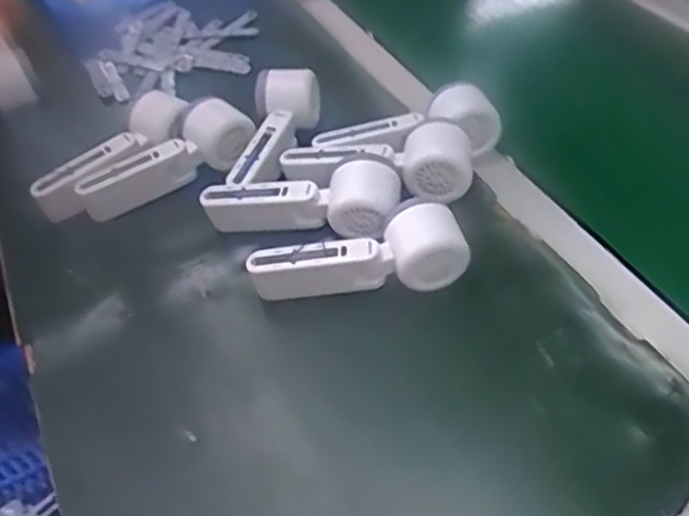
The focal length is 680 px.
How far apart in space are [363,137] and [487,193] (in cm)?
11.7

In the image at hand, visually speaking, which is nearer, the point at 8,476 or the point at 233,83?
the point at 233,83

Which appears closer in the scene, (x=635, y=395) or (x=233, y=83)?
(x=635, y=395)

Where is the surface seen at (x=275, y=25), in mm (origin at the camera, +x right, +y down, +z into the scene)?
(-80, -269, 786)

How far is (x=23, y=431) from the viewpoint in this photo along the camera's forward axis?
1.03m

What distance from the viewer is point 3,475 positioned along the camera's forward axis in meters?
1.05

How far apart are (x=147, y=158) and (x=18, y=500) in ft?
2.48

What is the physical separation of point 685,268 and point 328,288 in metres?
0.46

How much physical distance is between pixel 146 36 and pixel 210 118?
0.20m

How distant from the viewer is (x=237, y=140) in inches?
23.55

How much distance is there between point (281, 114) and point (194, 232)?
0.429 feet

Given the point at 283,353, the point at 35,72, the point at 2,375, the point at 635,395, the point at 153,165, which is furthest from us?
the point at 2,375

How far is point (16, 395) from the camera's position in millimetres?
997

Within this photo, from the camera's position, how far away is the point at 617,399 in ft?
1.49

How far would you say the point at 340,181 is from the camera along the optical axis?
539 mm

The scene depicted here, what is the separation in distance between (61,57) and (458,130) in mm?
376

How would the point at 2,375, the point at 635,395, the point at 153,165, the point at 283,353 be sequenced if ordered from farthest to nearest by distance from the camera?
1. the point at 2,375
2. the point at 153,165
3. the point at 283,353
4. the point at 635,395

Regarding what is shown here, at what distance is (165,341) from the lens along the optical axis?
20.23 inches

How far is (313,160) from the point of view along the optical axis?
58.1 centimetres

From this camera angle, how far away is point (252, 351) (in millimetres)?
516

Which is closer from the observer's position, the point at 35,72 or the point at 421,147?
the point at 421,147

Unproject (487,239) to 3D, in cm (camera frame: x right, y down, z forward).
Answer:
(11.9, -1.5, 56.1)

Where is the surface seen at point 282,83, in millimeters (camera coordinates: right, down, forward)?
(-57, -161, 626)
